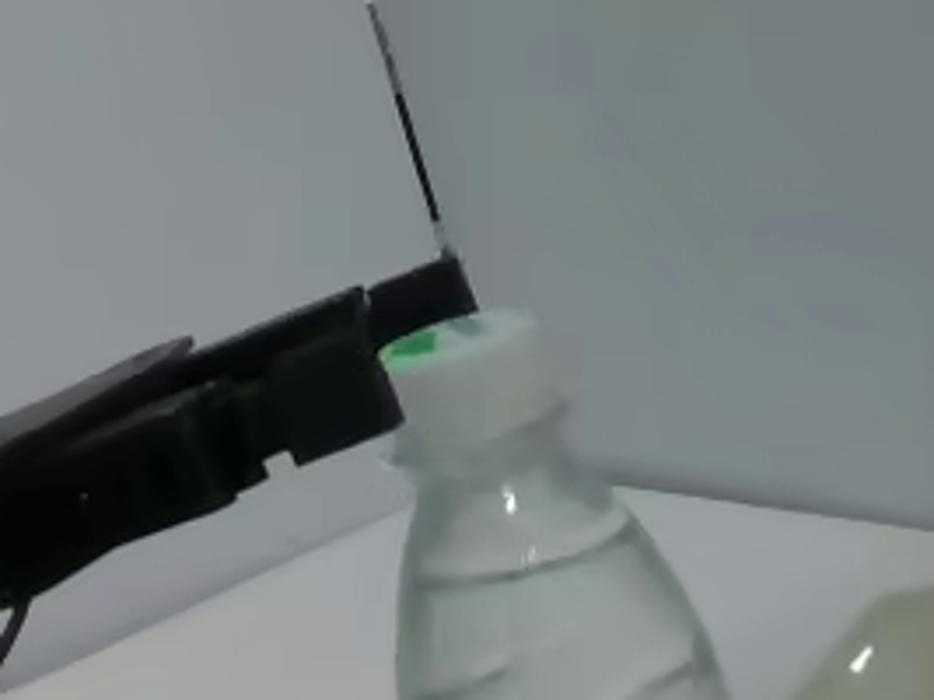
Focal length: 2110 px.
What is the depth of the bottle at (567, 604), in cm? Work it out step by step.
True size ≈ 5.4 cm
Edge pixels: (397, 639), (678, 583)
Size in pixels = √((678 - 397)² + (639 - 583)²) = 287 px
Distance from the camera = focal length · true size / size in pixels = 2110 · 5.4 / 287 = 39.7 cm
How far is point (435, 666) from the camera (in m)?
0.394
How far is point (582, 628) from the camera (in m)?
0.385
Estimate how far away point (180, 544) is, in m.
0.928
